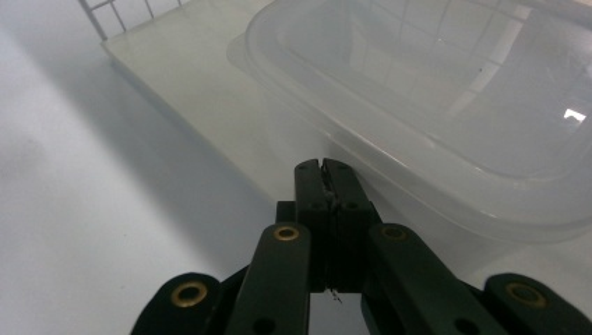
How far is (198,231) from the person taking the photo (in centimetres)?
15.4

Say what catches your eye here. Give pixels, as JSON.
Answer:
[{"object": "clear plastic container", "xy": [448, 105]}]

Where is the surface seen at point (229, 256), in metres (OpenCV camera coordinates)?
(-0.032, 0.043, 0.147)

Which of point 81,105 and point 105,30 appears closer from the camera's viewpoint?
point 81,105

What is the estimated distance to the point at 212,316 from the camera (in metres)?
0.051

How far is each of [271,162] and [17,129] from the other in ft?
0.570

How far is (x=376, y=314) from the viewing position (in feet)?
0.221

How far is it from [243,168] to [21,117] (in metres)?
0.165

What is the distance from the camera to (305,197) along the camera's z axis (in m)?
0.084

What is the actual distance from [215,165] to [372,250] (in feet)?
0.415

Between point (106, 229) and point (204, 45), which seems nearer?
point (106, 229)

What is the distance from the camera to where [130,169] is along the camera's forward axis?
176mm

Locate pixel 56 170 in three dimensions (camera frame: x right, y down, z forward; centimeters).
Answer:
(-14.0, 0.2, 17.6)

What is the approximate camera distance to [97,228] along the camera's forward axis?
0.156 meters

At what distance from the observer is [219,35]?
0.728ft

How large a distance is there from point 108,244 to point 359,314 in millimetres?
126

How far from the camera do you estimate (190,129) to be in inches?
6.96

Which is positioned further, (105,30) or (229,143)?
(105,30)
